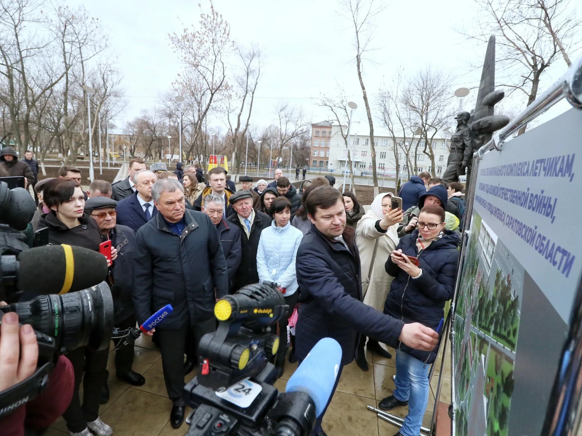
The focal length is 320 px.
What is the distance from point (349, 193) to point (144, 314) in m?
2.81

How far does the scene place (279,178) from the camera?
6.45m

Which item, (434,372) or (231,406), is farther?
(434,372)

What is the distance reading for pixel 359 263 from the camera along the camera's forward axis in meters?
2.46

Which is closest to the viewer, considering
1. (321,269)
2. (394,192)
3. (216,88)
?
(321,269)

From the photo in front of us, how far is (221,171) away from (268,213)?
1.01 m

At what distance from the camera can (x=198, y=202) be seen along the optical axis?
5293 millimetres

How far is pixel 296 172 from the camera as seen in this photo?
3580 centimetres

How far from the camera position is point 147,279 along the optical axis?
2731 mm

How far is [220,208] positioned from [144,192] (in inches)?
43.2

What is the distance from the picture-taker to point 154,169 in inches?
270

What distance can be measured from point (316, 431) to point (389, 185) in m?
35.5

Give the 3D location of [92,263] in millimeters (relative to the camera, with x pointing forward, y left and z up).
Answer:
(877, 552, -126)

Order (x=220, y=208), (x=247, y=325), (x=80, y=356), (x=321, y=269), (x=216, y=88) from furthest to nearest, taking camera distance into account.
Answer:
1. (x=216, y=88)
2. (x=220, y=208)
3. (x=80, y=356)
4. (x=321, y=269)
5. (x=247, y=325)

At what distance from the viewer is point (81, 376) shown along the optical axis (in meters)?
2.66

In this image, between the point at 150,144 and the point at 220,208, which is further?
the point at 150,144

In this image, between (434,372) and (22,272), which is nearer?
(22,272)

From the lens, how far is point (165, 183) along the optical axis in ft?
9.02

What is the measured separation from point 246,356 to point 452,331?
1.98 meters

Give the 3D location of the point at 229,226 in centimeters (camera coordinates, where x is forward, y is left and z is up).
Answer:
(383, 75, -10)

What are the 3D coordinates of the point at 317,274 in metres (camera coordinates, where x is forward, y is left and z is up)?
(2.05, -0.17, -0.36)

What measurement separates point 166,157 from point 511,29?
211ft

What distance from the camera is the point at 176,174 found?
1067 centimetres
